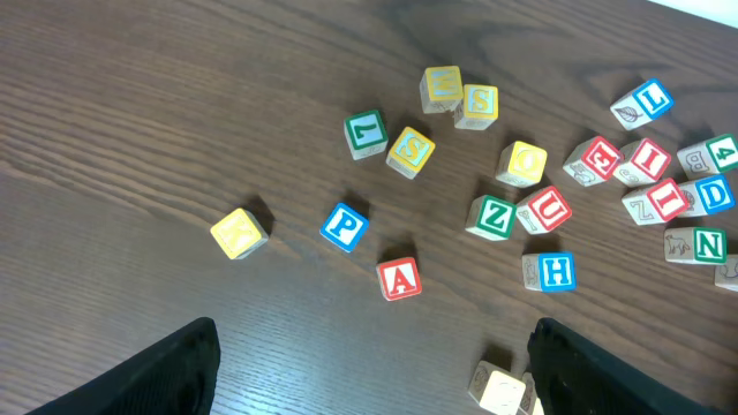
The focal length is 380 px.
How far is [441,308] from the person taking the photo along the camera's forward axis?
32.8 cm

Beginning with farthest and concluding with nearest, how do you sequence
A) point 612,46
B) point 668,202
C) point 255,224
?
point 612,46 → point 668,202 → point 255,224

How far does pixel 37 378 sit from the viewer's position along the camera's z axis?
300mm

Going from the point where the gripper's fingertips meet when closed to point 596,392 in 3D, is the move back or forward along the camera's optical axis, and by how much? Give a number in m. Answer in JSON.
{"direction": "back", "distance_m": 0.031}

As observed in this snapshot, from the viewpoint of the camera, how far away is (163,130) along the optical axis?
1.094 feet

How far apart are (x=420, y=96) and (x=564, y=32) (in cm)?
16.5

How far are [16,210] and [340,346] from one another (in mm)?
300

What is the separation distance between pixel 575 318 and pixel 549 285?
0.059 meters

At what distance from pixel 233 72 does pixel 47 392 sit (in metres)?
0.308

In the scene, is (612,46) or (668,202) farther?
(612,46)

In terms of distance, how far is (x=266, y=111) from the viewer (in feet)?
1.122

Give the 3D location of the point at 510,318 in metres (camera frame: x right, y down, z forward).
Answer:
(0.123, 0.098, 0.331)

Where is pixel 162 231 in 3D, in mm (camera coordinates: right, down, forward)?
(-181, 20, 322)

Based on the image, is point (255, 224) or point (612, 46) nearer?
point (255, 224)

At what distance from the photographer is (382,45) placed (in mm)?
358

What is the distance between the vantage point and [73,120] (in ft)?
1.082

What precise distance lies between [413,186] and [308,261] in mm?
115

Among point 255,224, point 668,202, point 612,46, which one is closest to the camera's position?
point 255,224

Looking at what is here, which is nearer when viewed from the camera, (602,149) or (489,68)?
(602,149)

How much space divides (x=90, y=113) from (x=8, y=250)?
0.437ft

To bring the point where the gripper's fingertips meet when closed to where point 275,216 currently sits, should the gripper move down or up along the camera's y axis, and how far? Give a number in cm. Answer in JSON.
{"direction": "up", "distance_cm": 2.6}

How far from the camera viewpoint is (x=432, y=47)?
1.184 feet

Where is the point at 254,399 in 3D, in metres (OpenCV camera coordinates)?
(-0.097, 0.159, 0.308)

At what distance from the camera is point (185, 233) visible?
0.323 m

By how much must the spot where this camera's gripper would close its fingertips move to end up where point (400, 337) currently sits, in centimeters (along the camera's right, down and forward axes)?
(2.6, 7.8, 22.7)

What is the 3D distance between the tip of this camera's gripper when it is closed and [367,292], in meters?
0.234

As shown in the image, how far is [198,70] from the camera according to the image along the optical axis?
343 millimetres
